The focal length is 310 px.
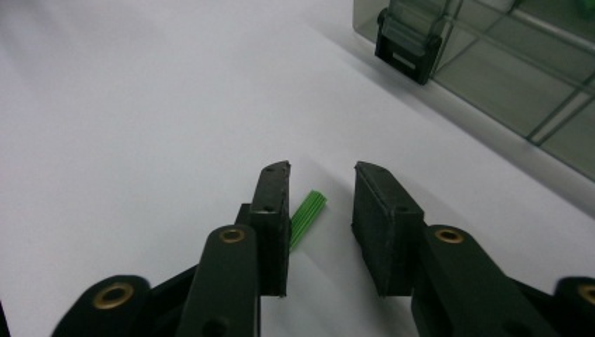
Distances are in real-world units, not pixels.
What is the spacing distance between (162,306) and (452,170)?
4.15 inches

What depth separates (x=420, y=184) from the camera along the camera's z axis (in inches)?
4.50

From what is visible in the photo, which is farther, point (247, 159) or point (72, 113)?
point (72, 113)

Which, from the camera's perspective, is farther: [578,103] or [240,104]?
[240,104]

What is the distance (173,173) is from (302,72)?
0.076 m

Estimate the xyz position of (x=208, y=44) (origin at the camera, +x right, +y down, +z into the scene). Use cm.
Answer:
(-4.8, -6.7, 16.5)

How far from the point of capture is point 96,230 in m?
0.121

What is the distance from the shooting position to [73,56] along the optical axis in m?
0.174

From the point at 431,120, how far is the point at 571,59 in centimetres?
4.8

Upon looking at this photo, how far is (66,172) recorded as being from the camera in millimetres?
136

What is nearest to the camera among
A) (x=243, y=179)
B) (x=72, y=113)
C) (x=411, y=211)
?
(x=411, y=211)

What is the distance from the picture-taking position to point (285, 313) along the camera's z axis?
0.326 feet

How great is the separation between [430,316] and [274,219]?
0.124 ft

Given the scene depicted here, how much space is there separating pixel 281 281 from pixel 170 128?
98 mm

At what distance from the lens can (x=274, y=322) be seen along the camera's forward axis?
0.323ft

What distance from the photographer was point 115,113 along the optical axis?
0.150m

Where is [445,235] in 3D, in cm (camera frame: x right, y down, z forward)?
(3.3, 1.5, 6.7)

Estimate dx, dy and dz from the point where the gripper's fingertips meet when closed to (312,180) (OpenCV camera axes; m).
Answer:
(-0.003, -0.002, 0.008)

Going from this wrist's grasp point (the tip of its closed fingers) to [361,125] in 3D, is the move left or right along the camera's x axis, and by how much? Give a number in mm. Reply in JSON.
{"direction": "right", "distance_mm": 18}

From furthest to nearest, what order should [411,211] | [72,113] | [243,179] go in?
[72,113] → [243,179] → [411,211]

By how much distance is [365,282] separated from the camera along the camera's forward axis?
10.1cm

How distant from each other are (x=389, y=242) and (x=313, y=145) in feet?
0.215

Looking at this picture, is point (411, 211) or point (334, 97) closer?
point (411, 211)

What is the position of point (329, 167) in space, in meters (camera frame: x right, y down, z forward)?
(0.013, 0.000, 0.122)

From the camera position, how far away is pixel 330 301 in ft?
0.327

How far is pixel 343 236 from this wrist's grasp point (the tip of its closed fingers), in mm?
20

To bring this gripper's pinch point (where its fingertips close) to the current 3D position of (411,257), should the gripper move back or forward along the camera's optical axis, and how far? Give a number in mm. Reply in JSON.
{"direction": "back", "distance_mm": 42}
